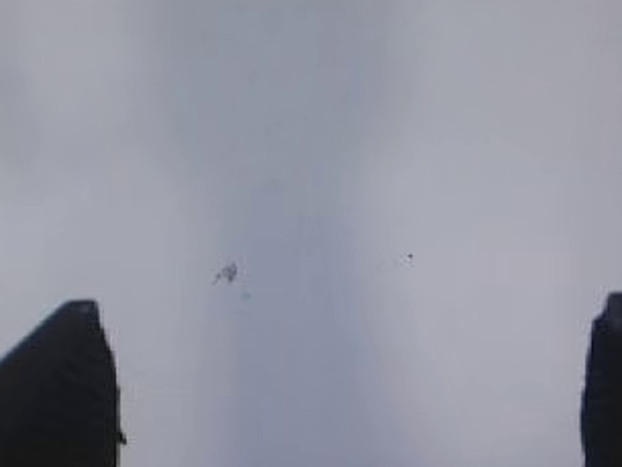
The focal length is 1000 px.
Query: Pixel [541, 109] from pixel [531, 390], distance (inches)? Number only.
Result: 3.4
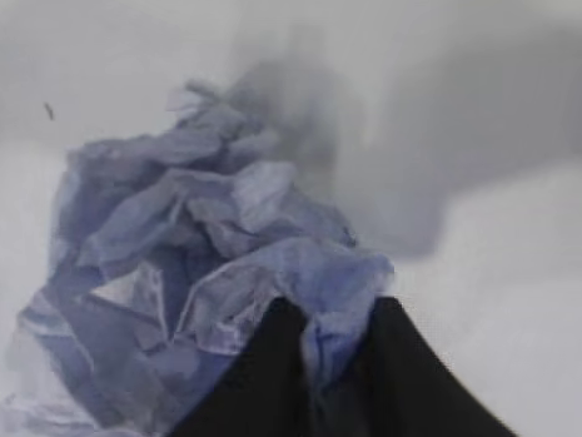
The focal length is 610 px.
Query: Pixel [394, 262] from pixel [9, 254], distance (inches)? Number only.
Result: 3.6
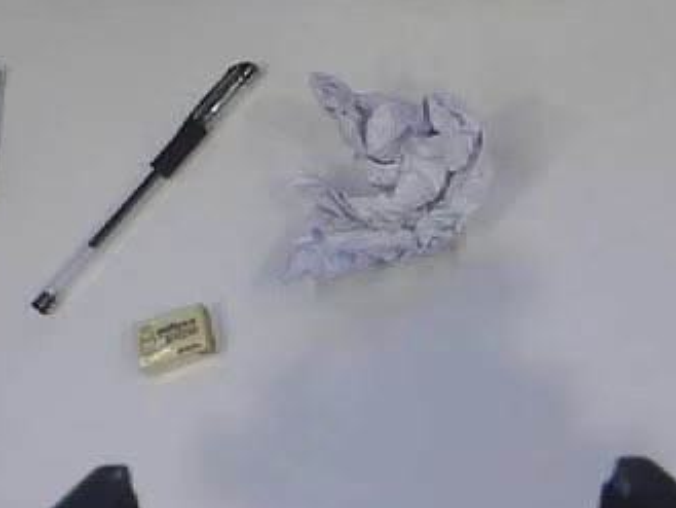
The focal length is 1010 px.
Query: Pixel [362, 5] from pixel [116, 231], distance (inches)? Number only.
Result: 6.2
